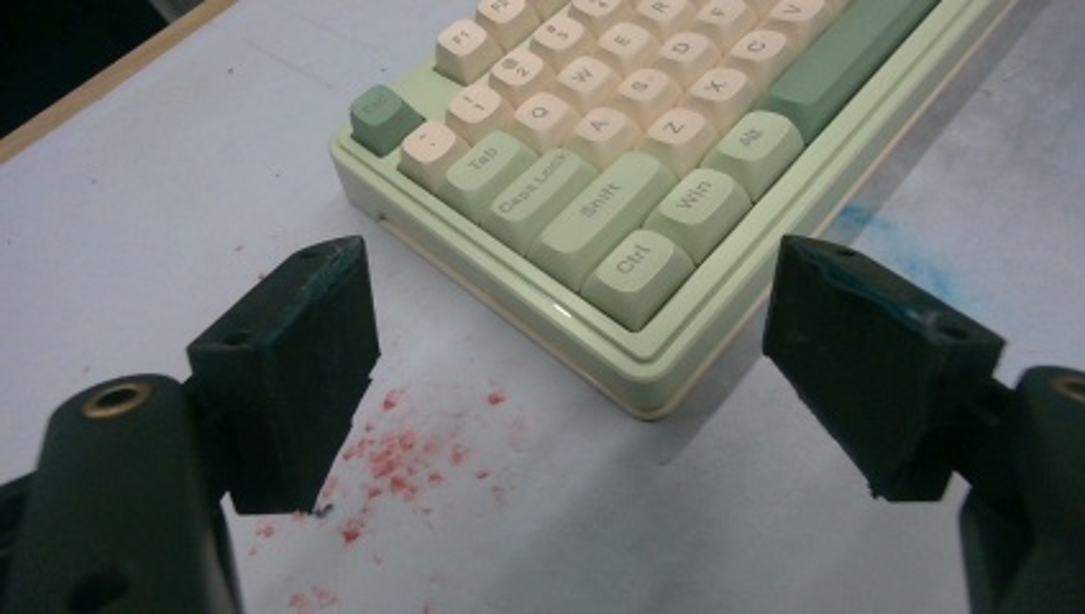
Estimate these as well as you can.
Treating the image as a 2D array with row 0 at the bottom, is the Ctrl key at column 643, row 275 in a lower-numbered row than the green space bar?
Answer: yes
Which way should I push the Ctrl key at column 643, row 275 to get it farther from the green space bar: left or right, from the camera's view?
Answer: left
If I'm looking into the lens and want the green space bar moved next to the Ctrl key at column 643, row 275, do I move it to my right or left?
Answer: right
Which side of the photo, bottom or top, should a crop start from so that the Ctrl key at column 643, row 275 disappears before the green space bar?
Answer: bottom
